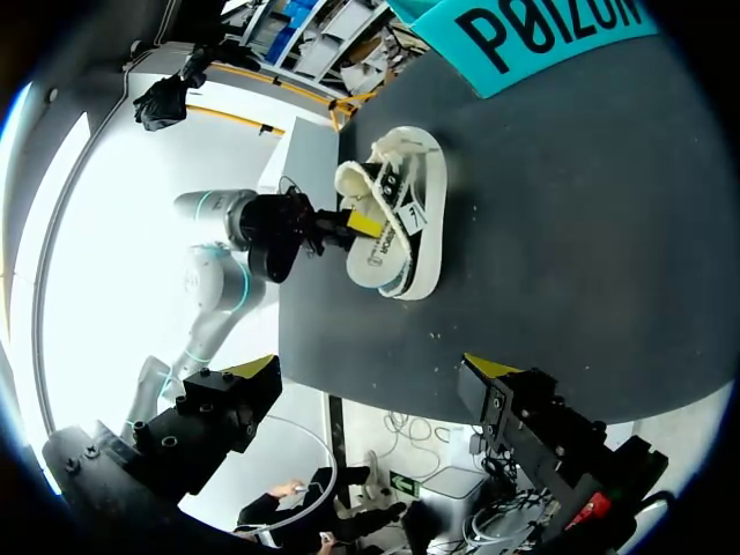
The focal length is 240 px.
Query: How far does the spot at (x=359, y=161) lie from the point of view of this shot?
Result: The camera is 0.499 m from the spot at (x=359, y=161).
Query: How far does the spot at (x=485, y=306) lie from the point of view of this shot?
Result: The camera is 0.239 m from the spot at (x=485, y=306).
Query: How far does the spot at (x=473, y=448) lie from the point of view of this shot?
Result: The camera is 0.712 m from the spot at (x=473, y=448).
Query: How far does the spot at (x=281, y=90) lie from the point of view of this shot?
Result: The camera is 1.669 m from the spot at (x=281, y=90).
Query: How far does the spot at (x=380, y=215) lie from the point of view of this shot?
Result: The camera is 0.294 m from the spot at (x=380, y=215).
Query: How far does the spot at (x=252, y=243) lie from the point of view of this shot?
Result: The camera is 0.268 m from the spot at (x=252, y=243).
